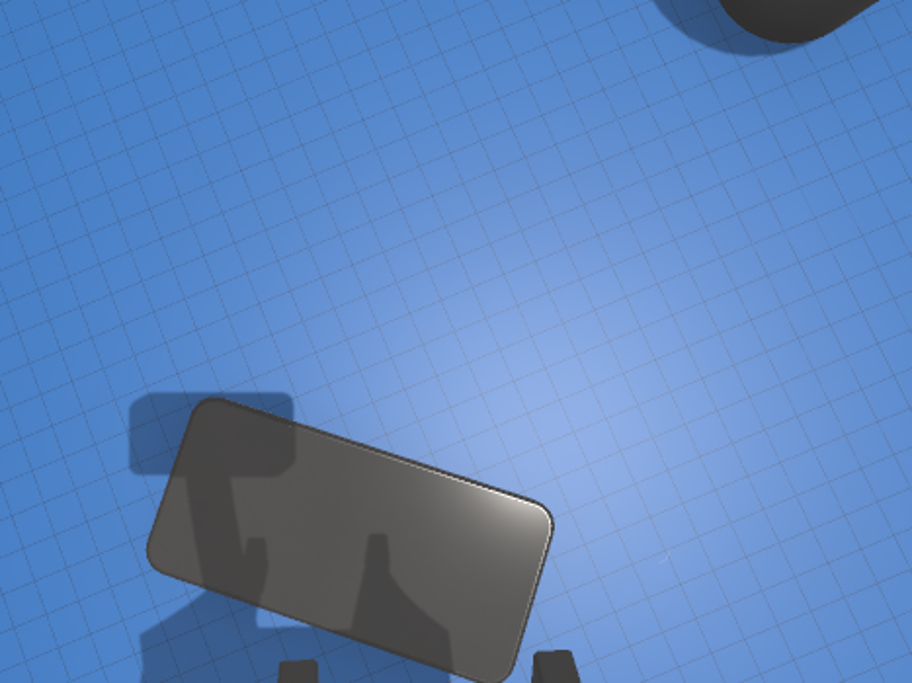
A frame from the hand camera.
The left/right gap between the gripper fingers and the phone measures 1 cm left.
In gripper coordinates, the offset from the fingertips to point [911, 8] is 21 cm right, 8 cm up and 26 cm forward.
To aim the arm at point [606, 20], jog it 9 cm right and 7 cm up.
